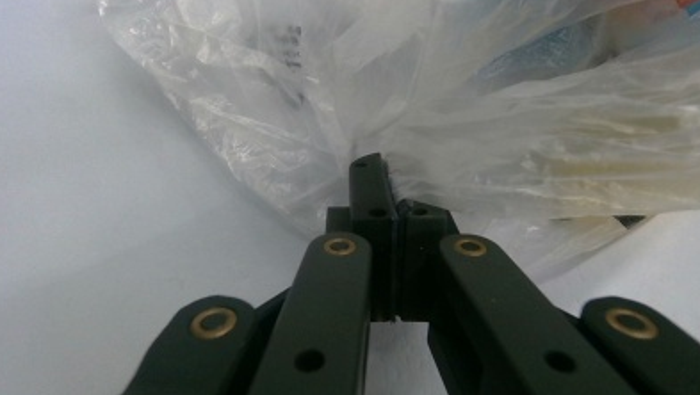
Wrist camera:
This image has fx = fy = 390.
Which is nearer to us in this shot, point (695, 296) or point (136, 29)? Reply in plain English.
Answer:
Between point (136, 29) and point (695, 296), the nearer to the camera turns out to be point (136, 29).
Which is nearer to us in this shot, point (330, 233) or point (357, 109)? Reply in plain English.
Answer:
Between point (357, 109) and point (330, 233), the nearer to the camera turns out to be point (330, 233).
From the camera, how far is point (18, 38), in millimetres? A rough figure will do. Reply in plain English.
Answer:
Along the camera's viewing axis, point (18, 38) is 109 mm out.
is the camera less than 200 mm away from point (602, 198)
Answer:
Yes.
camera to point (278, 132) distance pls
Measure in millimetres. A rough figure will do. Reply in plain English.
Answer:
Point (278, 132) sits 107 mm from the camera.
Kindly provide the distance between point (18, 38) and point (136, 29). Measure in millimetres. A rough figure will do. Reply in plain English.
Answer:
In the real scene, point (18, 38) and point (136, 29) are separated by 38 mm, point to point.
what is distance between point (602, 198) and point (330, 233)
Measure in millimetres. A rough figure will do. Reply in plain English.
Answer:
The distance of point (602, 198) from point (330, 233) is about 92 mm.
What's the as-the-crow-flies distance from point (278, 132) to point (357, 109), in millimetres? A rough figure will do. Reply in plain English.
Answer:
The 3D distance between point (278, 132) and point (357, 109) comes to 24 mm.
